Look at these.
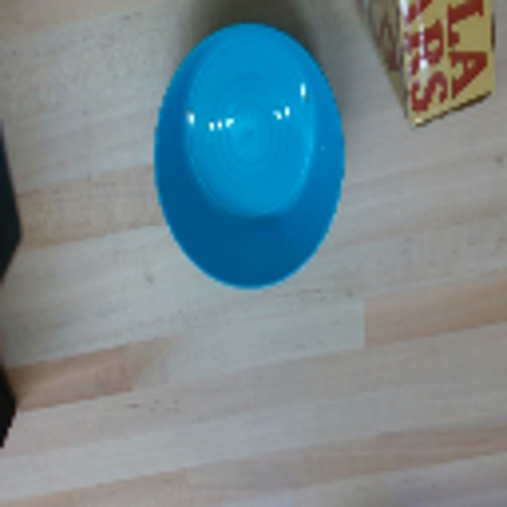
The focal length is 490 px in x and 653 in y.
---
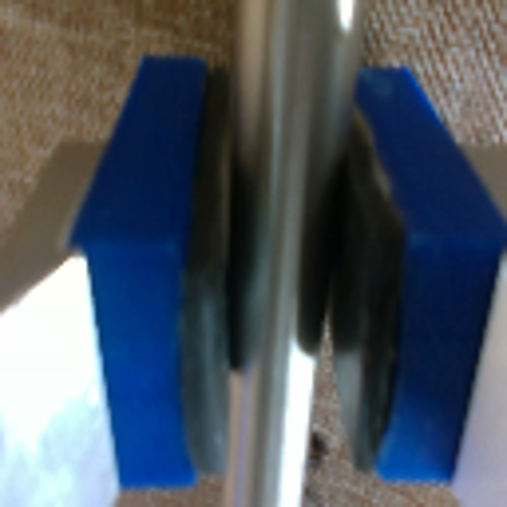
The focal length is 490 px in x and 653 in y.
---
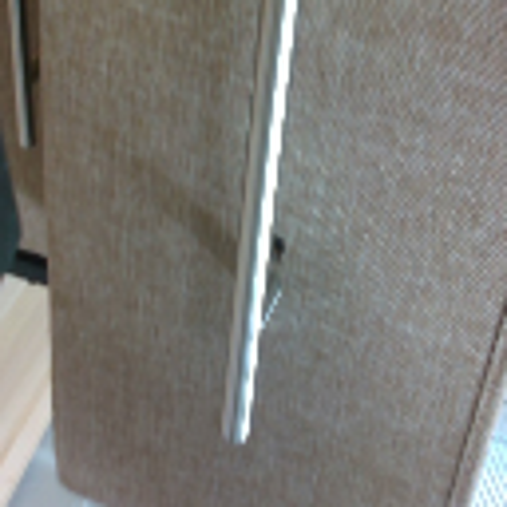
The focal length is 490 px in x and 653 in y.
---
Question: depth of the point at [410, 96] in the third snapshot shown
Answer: Somewhere near 15.9 cm.

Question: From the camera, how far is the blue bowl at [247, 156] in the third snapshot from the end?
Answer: Roughly 34.2 cm from the viewpoint.

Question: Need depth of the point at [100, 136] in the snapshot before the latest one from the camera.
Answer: I'd estimate 25.1 cm.

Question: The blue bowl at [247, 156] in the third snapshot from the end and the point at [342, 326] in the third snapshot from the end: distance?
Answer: Straight line: 12.6 cm.

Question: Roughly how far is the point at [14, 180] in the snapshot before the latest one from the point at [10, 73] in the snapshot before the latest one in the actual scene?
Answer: That's roughly 4.6 cm.

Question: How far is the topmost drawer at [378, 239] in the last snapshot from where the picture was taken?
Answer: I'd say 17.7 cm.

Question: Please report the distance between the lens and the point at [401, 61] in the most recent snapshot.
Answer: It's about 15.6 cm away.

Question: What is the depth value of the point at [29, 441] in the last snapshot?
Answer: It's 69.9 cm away.

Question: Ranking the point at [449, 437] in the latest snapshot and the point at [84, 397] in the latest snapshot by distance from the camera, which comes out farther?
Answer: It's the point at [84, 397] in the latest snapshot.

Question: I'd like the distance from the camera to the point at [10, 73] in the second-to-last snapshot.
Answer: It's roughly 24.9 cm from the lens.

